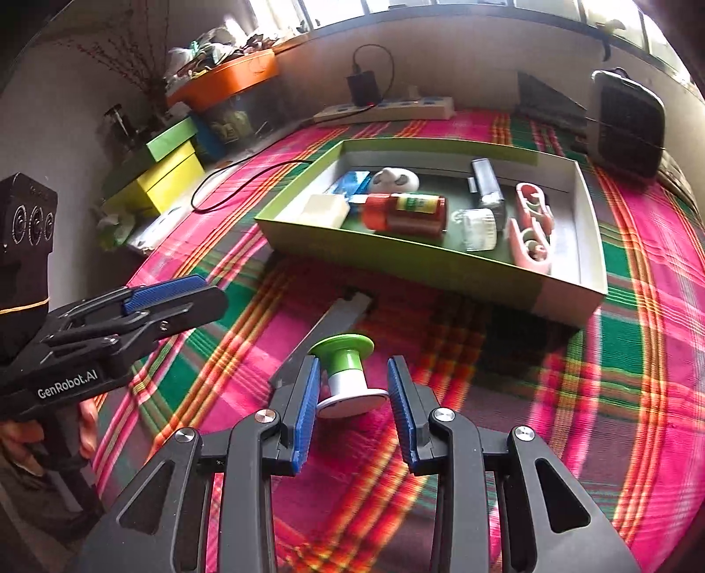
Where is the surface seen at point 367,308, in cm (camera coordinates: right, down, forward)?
(1.0, 0.7, 15.6)

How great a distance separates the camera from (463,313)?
0.479ft

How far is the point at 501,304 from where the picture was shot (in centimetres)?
13.9

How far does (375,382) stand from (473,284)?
75 millimetres

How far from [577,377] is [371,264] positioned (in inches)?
5.67

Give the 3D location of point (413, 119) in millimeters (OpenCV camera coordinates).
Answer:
(103, -290, 369)

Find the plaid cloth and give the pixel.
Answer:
[617,396]

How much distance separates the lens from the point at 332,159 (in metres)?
0.262

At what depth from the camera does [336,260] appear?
0.192 m

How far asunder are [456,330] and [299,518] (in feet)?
0.427

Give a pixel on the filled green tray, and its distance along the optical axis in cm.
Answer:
[396,251], 15.1 cm

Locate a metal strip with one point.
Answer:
[326,331]

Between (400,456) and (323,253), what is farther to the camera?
(323,253)

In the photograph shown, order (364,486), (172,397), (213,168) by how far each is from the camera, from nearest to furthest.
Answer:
1. (364,486)
2. (172,397)
3. (213,168)

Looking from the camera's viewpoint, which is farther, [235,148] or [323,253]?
[235,148]

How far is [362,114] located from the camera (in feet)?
1.318

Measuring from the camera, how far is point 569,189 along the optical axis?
171mm

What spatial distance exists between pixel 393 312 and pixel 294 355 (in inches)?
2.48

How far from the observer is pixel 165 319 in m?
0.105

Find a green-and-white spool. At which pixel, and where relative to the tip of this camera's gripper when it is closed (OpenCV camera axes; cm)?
(346,375), offset (-0.3, -0.2, -1.5)

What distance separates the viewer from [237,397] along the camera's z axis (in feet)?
0.491
